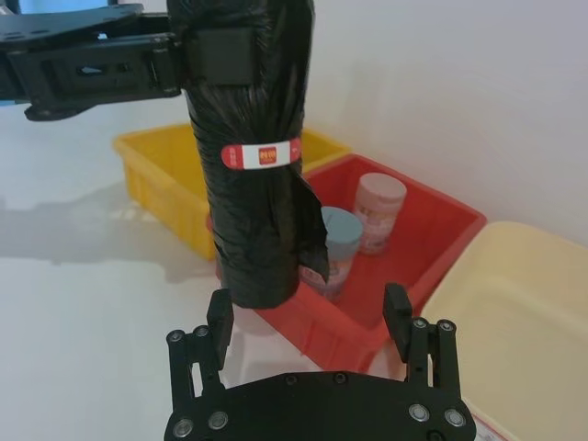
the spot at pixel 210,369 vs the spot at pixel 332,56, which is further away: The spot at pixel 332,56.
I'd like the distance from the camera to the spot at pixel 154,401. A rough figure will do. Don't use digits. Twenty-five centimetres.
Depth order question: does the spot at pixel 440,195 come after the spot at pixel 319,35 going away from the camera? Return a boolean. False
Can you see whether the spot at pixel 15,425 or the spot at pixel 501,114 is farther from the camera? The spot at pixel 501,114.
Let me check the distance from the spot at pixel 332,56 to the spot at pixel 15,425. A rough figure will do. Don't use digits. Fifty centimetres.
